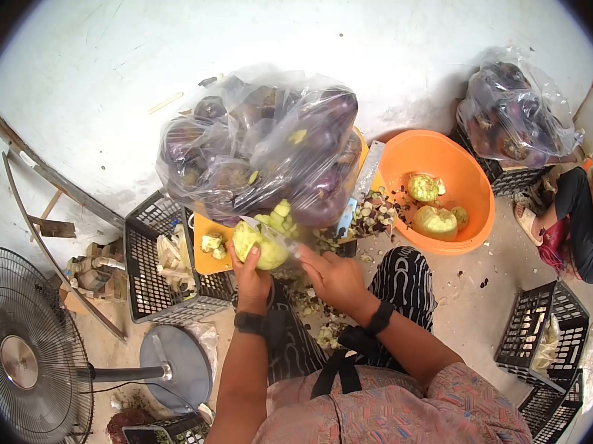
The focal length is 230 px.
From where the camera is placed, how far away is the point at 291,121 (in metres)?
0.402

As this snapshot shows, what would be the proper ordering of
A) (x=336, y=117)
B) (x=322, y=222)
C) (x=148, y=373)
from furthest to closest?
(x=148, y=373)
(x=322, y=222)
(x=336, y=117)

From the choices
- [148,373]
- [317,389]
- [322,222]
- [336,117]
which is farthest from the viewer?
[148,373]

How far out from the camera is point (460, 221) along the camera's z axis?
723 mm

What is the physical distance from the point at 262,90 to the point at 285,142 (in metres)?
0.213

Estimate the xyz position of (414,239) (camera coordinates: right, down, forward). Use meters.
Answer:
(0.354, 0.048, 0.618)

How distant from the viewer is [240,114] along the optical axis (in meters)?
0.472

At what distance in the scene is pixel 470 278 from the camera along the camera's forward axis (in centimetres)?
69.0

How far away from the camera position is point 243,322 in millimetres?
351

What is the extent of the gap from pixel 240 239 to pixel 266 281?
0.096 m

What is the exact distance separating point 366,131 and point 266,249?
2.462ft

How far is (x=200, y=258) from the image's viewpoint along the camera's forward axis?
619mm

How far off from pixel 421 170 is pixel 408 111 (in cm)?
27.3

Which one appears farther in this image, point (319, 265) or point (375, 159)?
point (375, 159)

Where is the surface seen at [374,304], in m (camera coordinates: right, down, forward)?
(0.121, 0.126, 0.320)

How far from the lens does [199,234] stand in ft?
2.136

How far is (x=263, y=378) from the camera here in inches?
12.35

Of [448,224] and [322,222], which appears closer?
[322,222]

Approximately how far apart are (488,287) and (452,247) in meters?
0.356

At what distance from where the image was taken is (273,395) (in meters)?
0.332

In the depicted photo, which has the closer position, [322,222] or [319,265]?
[319,265]

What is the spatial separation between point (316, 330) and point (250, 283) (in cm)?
50.0

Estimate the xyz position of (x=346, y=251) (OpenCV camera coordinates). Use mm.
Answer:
(167, 98, 750)
